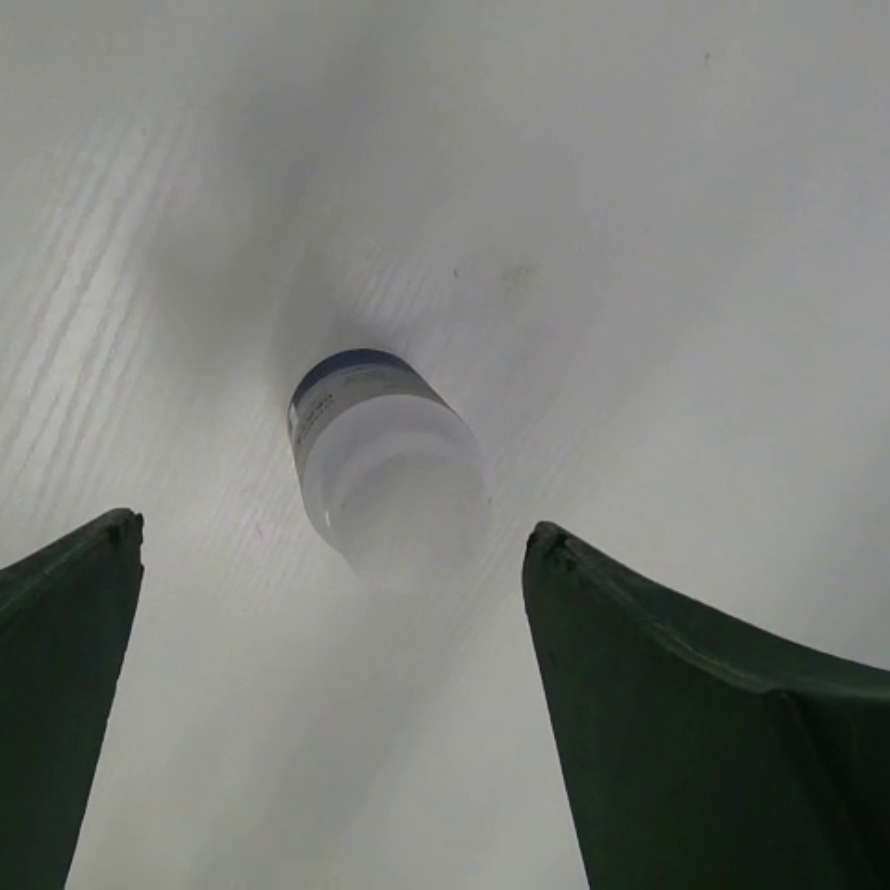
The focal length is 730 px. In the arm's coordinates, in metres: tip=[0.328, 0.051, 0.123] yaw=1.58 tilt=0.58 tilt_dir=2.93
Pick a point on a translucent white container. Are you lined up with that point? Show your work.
Translucent white container: pixel (390, 468)
Going straight down, the gripper lands at: (307, 460)
Error right in the picture ≈ 0.018 m
Error up in the picture ≈ 0.005 m
Picture right, in the arm's axes = (cos(yaw), sin(yaw)) = (cos(1.58), sin(1.58)) = (-0.009, 1.000)
Picture up, in the arm's axes = (-sin(yaw), cos(yaw)) = (-1.000, -0.009)
Move = error right × picture right + error up × picture up = 0.018 × (-0.009, 1.000) + 0.005 × (-1.000, -0.009) = (-0.005, 0.018) m
Goal = tip + move = (0.328, 0.051) + (-0.005, 0.018) = (0.323, 0.069) m
Length of the move = √((-0.005)² + 0.018²) = 0.019 m
Lined up (within 0.02 m)? 0.019 < 0.02, so yes
